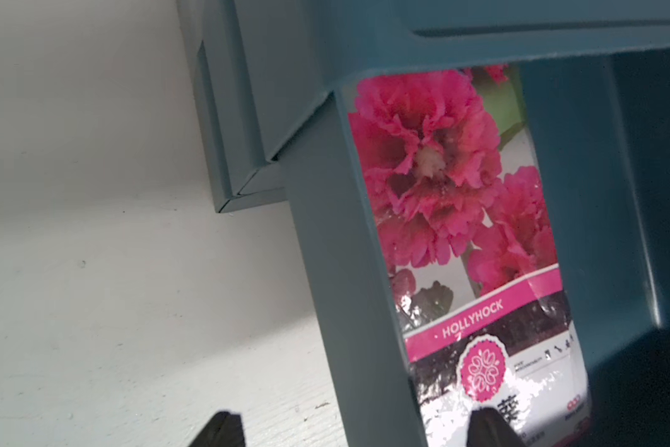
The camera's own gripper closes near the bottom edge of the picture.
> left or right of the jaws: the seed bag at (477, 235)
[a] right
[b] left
a
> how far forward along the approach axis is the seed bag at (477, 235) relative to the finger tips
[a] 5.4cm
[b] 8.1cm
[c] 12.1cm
b
